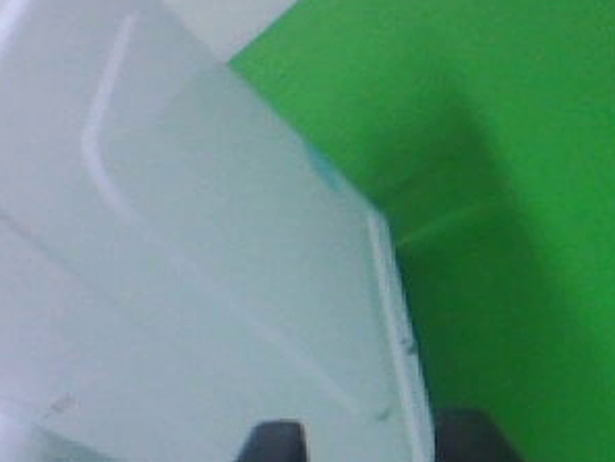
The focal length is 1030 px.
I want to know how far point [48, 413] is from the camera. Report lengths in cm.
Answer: 29.1 cm
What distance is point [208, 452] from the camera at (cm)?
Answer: 30.3 cm
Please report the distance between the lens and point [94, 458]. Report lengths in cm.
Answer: 29.9 cm
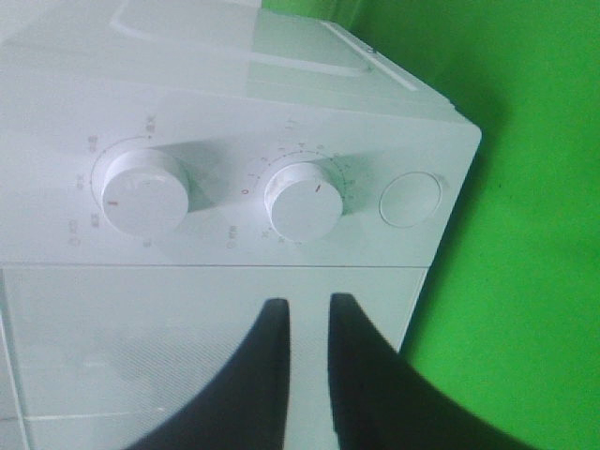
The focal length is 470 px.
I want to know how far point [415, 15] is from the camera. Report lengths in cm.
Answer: 39.7 cm
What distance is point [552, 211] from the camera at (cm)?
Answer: 22.6 cm
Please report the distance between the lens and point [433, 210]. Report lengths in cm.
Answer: 26.0 cm
